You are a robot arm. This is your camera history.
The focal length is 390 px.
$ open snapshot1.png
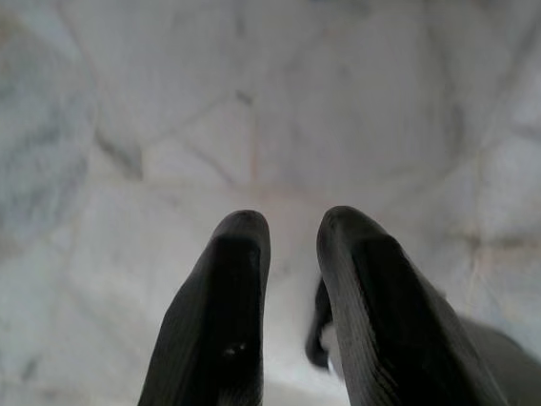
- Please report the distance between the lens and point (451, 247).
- About 68.1 cm
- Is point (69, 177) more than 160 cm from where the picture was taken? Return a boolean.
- False
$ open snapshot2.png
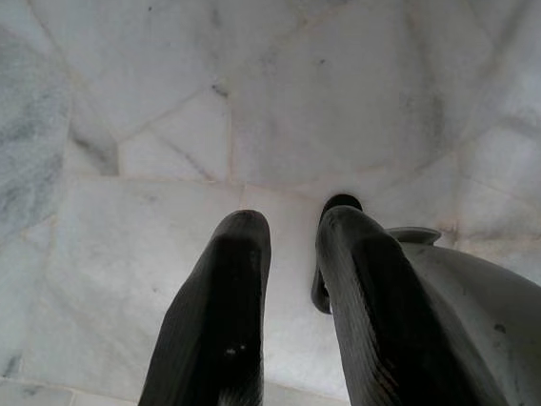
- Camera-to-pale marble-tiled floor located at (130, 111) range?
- About 70.8 cm
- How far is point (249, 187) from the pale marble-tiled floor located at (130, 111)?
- About 26.6 cm
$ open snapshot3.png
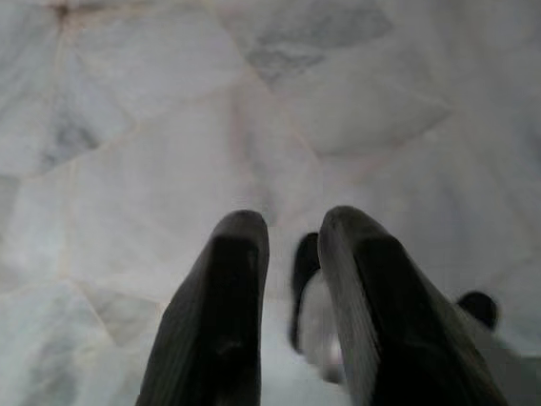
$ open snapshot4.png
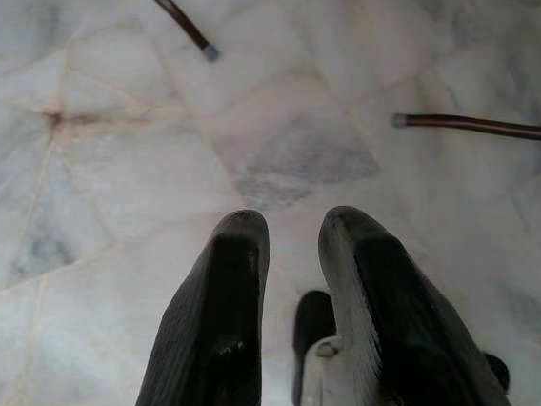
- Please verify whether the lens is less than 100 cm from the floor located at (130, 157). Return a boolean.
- True
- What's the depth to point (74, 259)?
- About 67.9 cm
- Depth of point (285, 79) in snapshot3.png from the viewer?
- About 70.2 cm
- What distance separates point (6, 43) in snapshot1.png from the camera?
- About 80.5 cm
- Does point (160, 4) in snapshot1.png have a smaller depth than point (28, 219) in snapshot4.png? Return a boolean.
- False
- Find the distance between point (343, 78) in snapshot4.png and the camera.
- About 79.7 cm
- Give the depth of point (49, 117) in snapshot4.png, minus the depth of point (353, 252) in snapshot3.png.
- 65.6 cm
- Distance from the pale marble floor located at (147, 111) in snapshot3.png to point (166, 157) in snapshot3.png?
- About 9.2 cm
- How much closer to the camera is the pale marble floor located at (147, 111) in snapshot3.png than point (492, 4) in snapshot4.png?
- 16.7 cm
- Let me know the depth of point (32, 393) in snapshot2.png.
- About 71.7 cm
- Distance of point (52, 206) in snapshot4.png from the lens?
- About 69.2 cm
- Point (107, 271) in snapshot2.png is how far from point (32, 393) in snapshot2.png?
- About 26.9 cm
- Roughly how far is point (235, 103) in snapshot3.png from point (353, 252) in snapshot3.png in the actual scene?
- About 65.8 cm
